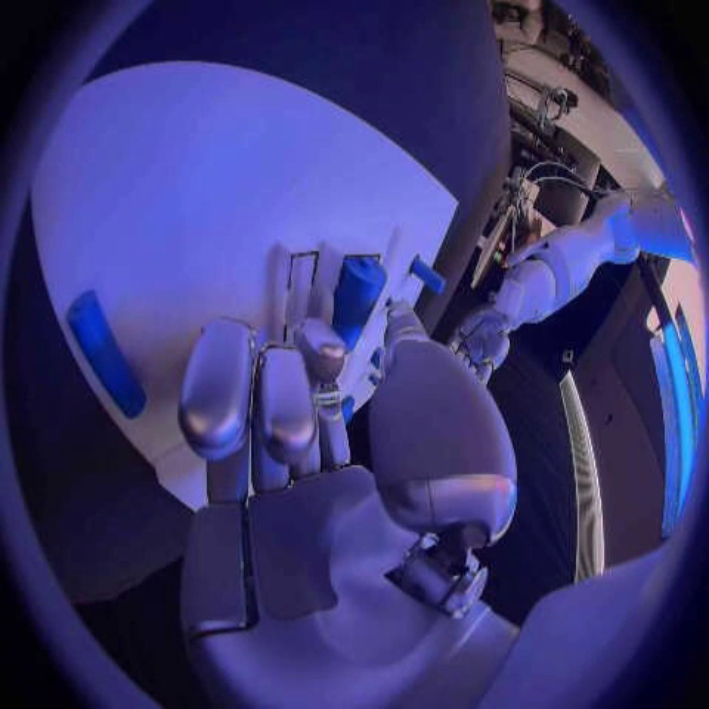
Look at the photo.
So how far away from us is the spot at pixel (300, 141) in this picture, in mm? 73 millimetres.
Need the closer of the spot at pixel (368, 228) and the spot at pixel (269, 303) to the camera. The spot at pixel (269, 303), it seems.
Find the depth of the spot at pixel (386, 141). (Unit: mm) Roughly 104 millimetres from the viewpoint.
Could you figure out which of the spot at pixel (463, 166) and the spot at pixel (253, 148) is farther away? The spot at pixel (463, 166) is further.
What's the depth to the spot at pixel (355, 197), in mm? Somewhere near 116 millimetres.
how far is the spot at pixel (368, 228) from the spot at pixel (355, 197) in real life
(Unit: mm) Just about 28 millimetres.
